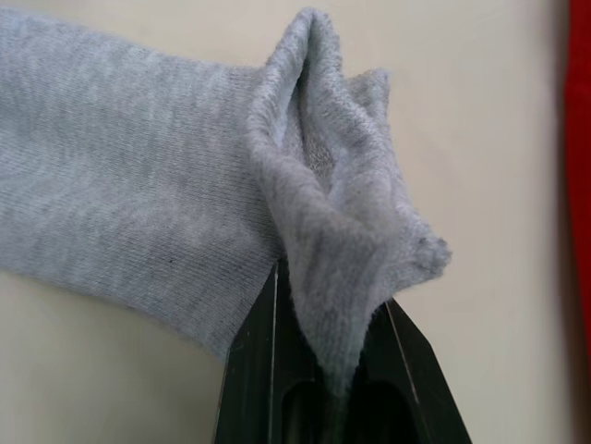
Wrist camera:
### How far away does the surface at (341, 282) sit from the point where this was shot, in cm? Roughly is fine. Number only.
6

### Can you tell how far the surface at (13, 130) is from the camera, in cm? Roughly is fine. Number only.
11

### distance from the surface at (13, 130) to the surface at (178, 328), in cm? Roughly is fine. Number only.
8

### how far away is the surface at (62, 116) from the camera in this shot
I need it in cm. Roughly is fine. Number only.
11

